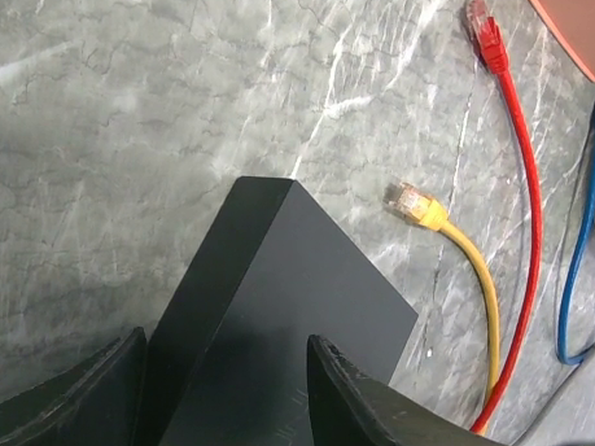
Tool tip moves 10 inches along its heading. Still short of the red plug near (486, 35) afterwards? No
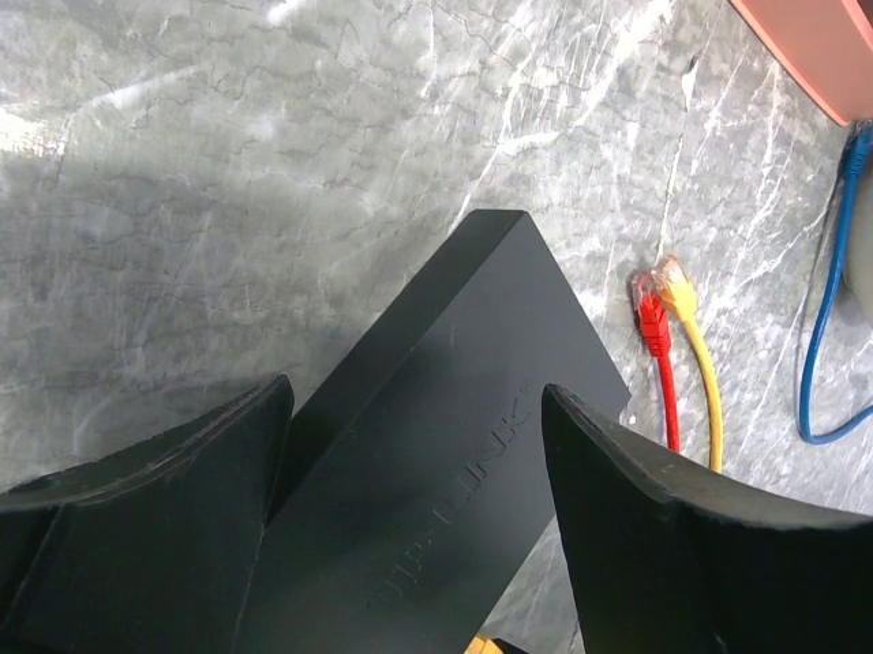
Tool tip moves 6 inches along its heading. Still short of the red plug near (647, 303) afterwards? No
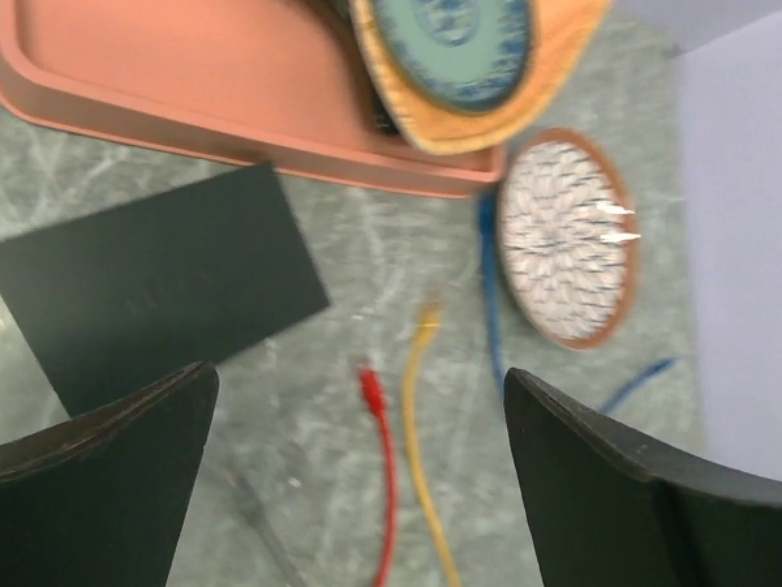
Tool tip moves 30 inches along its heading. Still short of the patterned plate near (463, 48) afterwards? No
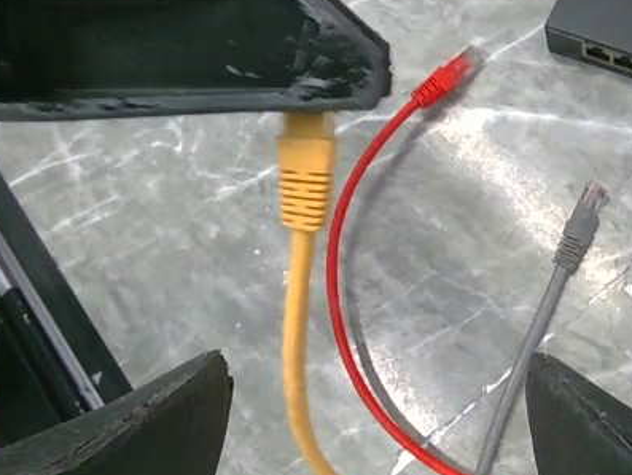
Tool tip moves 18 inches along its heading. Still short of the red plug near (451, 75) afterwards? No
